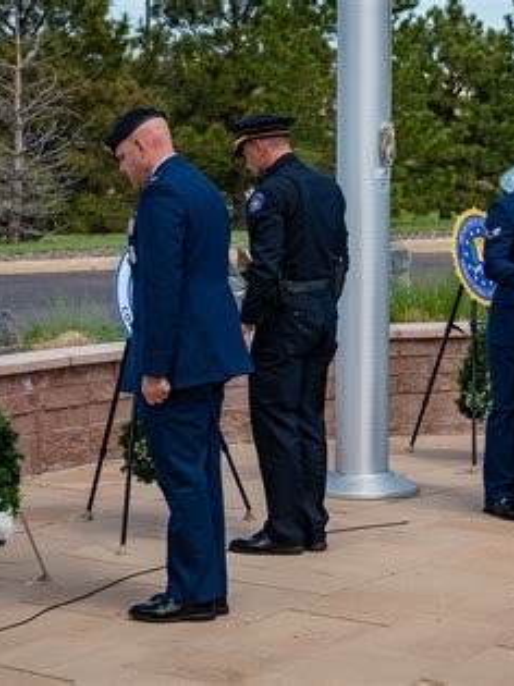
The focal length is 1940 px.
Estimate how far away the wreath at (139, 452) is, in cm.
989.1
